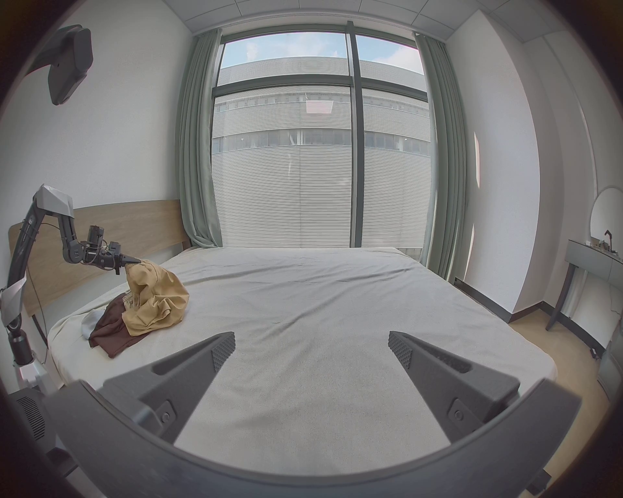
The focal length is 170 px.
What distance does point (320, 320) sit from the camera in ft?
1.785

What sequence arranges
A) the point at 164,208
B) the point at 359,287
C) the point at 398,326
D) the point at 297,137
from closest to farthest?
the point at 398,326, the point at 359,287, the point at 164,208, the point at 297,137

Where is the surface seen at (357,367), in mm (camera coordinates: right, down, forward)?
(115, 292, 355)

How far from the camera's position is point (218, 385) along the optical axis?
0.959ft

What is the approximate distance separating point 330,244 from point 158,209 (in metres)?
1.556

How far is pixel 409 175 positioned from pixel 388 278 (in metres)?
1.095

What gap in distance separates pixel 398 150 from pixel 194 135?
1.869 m

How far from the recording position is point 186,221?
1303 mm

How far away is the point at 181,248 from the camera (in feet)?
4.560

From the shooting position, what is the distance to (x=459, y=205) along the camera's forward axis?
125.1 cm

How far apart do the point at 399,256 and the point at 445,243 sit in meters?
0.629

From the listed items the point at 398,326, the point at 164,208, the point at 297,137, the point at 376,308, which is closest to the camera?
the point at 398,326

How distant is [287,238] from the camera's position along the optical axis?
5.268ft

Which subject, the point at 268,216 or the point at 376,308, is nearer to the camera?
the point at 376,308

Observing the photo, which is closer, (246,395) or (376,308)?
(246,395)

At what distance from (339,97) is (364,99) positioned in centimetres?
24.3

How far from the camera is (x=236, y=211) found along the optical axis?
1532 mm

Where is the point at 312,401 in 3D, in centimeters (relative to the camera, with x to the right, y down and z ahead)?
(0.3, 31.8, 27.5)

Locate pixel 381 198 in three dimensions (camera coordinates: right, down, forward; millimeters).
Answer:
(633, -457, 1419)

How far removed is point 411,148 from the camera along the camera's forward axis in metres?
1.294

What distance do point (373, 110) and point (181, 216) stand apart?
2045mm

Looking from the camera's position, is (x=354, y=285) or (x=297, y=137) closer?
(x=354, y=285)

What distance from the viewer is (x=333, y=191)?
151.3 centimetres
